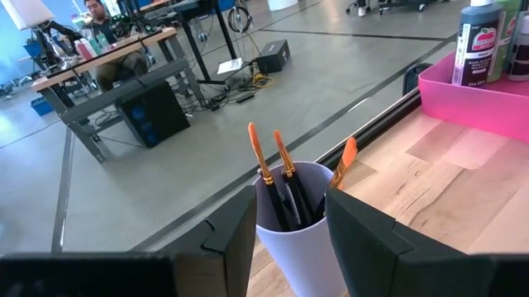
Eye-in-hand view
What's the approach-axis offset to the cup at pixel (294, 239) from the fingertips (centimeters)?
6.0
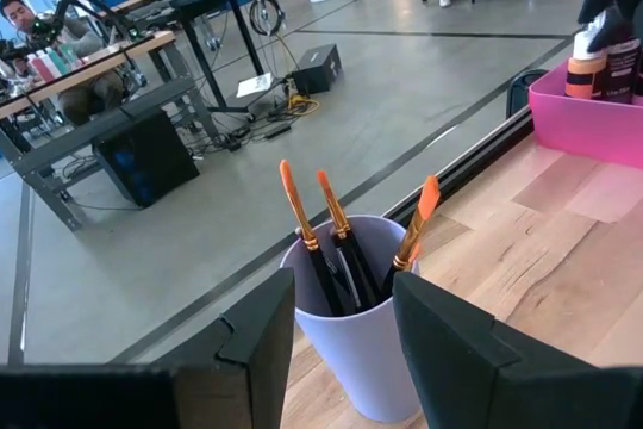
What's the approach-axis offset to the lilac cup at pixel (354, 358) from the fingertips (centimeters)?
7.3
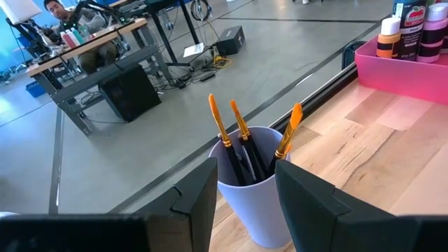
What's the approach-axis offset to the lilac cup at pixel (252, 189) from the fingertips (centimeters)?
6.1
